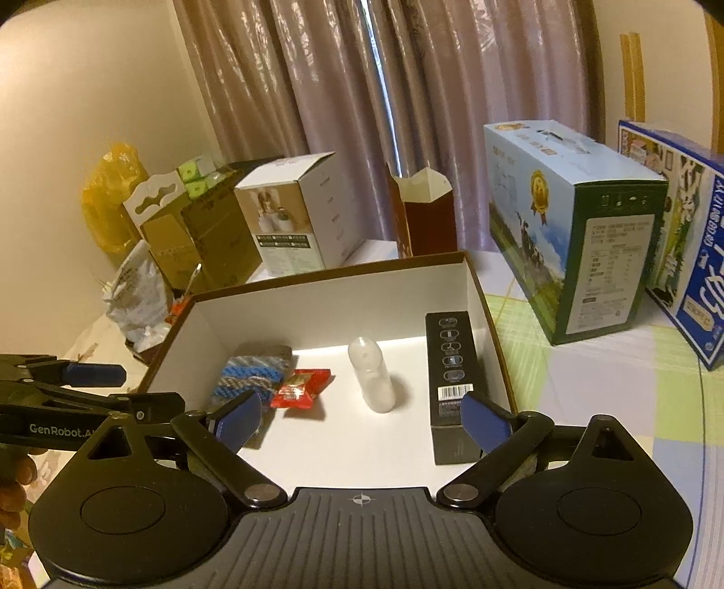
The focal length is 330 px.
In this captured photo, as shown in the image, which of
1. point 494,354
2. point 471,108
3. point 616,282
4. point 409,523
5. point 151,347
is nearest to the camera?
point 409,523

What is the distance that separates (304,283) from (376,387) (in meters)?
0.140

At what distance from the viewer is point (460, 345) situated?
0.955 feet

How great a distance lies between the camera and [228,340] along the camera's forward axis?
443 millimetres

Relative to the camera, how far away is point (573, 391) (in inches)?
12.01

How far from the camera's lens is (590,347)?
336 millimetres

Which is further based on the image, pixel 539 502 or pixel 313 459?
pixel 313 459

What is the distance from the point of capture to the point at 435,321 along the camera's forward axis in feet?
1.054

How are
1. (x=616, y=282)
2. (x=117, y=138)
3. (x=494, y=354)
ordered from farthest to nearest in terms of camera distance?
1. (x=117, y=138)
2. (x=616, y=282)
3. (x=494, y=354)

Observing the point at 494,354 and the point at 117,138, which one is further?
the point at 117,138

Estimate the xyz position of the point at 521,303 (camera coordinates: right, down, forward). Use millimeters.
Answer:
(215, -14, 421)

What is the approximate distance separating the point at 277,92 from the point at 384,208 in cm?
72.7

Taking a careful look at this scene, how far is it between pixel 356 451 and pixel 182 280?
1070 millimetres

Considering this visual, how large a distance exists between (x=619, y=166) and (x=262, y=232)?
0.516 meters

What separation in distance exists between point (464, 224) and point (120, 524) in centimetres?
146.9

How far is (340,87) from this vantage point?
118.2 centimetres

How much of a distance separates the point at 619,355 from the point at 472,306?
0.664 ft

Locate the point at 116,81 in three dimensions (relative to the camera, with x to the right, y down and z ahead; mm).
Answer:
(-1198, -1133, 1022)

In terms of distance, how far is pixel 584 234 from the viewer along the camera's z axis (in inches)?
10.11

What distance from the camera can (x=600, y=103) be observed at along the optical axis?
0.779m

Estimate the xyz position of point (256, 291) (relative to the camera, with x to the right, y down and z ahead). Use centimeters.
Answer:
(-12.4, -2.7, 38.6)

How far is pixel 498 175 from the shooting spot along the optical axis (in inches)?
16.93

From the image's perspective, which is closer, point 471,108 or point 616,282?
point 616,282
